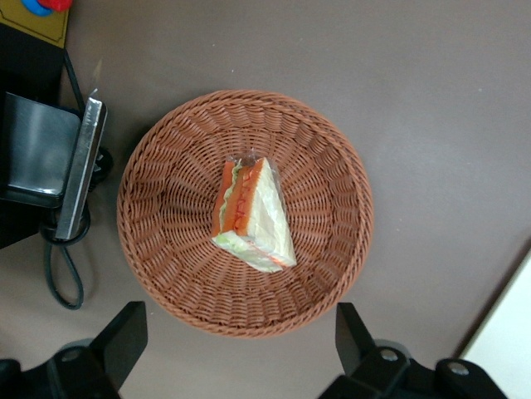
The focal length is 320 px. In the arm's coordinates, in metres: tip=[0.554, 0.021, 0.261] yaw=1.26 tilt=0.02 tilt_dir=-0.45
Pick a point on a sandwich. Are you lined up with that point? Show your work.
Sandwich: pixel (248, 219)
Spot straight below the gripper: (253, 236)
Gap right in the picture ≈ -0.005 m
Gap up in the picture ≈ 0.014 m
Picture right, in the arm's axes = (cos(yaw), sin(yaw)) = (cos(1.26), sin(1.26)) = (0.306, 0.952)
Picture up, in the arm's axes = (-sin(yaw), cos(yaw)) = (-0.952, 0.306)
Move = gap right × picture right + gap up × picture up = -0.005 × (0.306, 0.952) + 0.014 × (-0.952, 0.306) = (-0.015, 0.000) m
Target = tip + move = (0.554, 0.021) + (-0.015, 0.000) = (0.539, 0.021) m
Distance to move = √((-0.015)² + 0.000²) = 0.015 m
Lined up (within 0.02 m)? 0.015 < 0.02, so yes
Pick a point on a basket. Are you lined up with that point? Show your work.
Basket: pixel (332, 165)
Spot straight below the gripper: (253, 236)
Gap right in the picture ≈ 0.088 m
Gap up in the picture ≈ 0.054 m
Picture right, in the arm's axes = (cos(yaw), sin(yaw)) = (cos(1.26), sin(1.26)) = (0.306, 0.952)
Picture up, in the arm's axes = (-sin(yaw), cos(yaw)) = (-0.952, 0.306)
Move = gap right × picture right + gap up × picture up = 0.088 × (0.306, 0.952) + 0.054 × (-0.952, 0.306) = (-0.024, 0.100) m
Target = tip + move = (0.554, 0.021) + (-0.024, 0.100) = (0.530, 0.121) m
Distance to move = √((-0.024)² + 0.100²) = 0.103 m
Lined up (within 0.02 m)? 0.103 ≥ 0.02, so no
